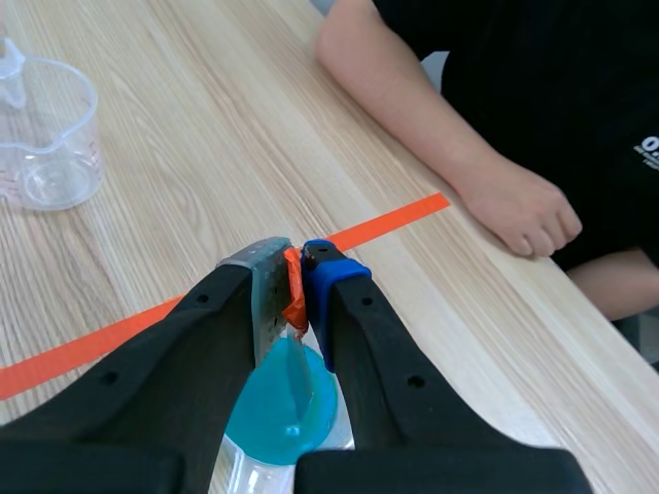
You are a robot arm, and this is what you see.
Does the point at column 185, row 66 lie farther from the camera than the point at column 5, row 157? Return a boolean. true
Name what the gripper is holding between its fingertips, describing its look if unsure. a small orange object
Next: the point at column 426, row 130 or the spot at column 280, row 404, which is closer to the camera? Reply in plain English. The spot at column 280, row 404 is in front.
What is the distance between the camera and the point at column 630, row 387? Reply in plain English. The camera is 369 millimetres from the point at column 630, row 387.
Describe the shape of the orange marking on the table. a long, straight strip
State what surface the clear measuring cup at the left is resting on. the wooden table
